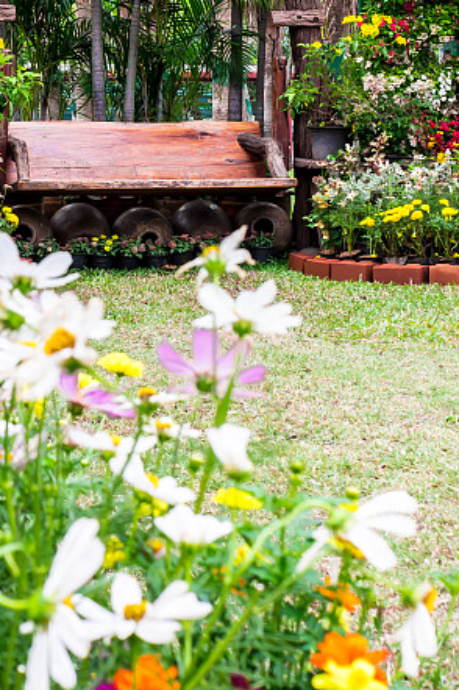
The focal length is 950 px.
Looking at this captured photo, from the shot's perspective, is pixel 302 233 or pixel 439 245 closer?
pixel 439 245

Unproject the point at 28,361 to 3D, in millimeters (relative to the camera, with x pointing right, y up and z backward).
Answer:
(-165, -13, -776)

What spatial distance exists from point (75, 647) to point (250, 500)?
35 cm

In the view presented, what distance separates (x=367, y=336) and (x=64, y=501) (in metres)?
3.67

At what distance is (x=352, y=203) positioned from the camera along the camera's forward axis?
6512mm

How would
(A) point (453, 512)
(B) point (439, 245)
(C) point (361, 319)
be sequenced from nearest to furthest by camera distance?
(A) point (453, 512)
(C) point (361, 319)
(B) point (439, 245)

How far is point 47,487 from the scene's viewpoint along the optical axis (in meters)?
1.06

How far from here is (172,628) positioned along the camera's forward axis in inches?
30.3

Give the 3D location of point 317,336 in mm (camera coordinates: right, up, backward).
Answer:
(425, 45, -4660)

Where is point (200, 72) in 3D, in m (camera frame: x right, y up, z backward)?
(-0.38, 3.60, -12.33)

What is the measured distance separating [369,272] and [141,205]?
2035mm

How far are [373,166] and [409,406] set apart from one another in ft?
13.3

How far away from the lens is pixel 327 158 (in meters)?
7.30

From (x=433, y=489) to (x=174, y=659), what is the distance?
1.75 meters

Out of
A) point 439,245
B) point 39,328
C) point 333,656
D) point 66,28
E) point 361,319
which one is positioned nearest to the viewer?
point 39,328

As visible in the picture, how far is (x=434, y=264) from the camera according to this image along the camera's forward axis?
20.3 ft

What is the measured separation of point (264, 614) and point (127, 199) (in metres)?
6.49

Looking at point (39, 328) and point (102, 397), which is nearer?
point (39, 328)

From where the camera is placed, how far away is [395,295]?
5.61 meters

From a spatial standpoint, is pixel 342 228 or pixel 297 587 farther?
pixel 342 228

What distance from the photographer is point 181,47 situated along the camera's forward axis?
36.3 ft

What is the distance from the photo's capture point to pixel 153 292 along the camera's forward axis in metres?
5.82

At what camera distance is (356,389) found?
12.0ft
